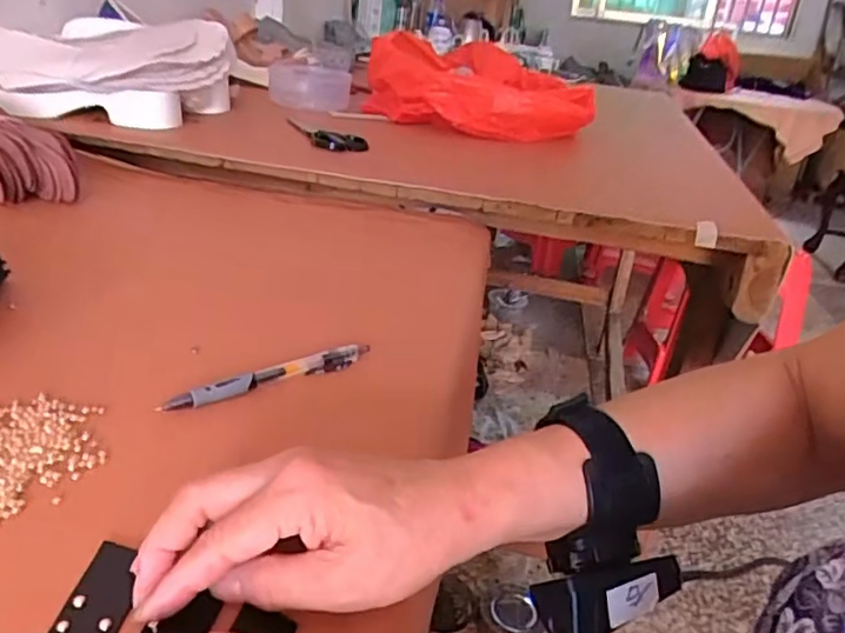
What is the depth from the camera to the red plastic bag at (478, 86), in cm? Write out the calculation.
Opposite edges: (367, 70), (596, 109)
Real span across the line of sight ≈ 32.3 cm
Apparent span = √((596 − 367)² + (109 − 70)²) = 232 px
Focal length ≈ 660 px
Depth = focal length × real span / apparent span = 660 × 32.3 / 232 = 91.9 cm
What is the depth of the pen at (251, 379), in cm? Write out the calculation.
Opposite edges: (160, 406), (369, 349)
Real span across the line of sight ≈ 13.7 cm
Apparent span = √((369 − 160)² + (406 − 349)²) = 217 px
Depth = focal length × real span / apparent span = 660 × 13.7 / 217 = 41.7 cm
